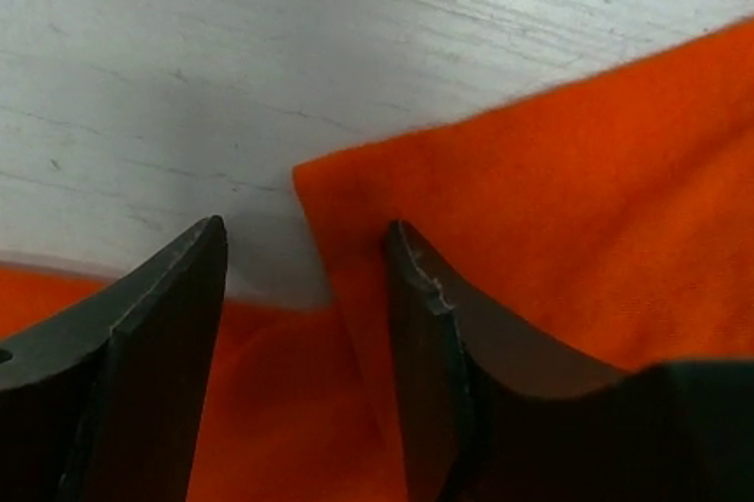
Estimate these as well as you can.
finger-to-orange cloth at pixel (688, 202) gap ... 8.2 centimetres.
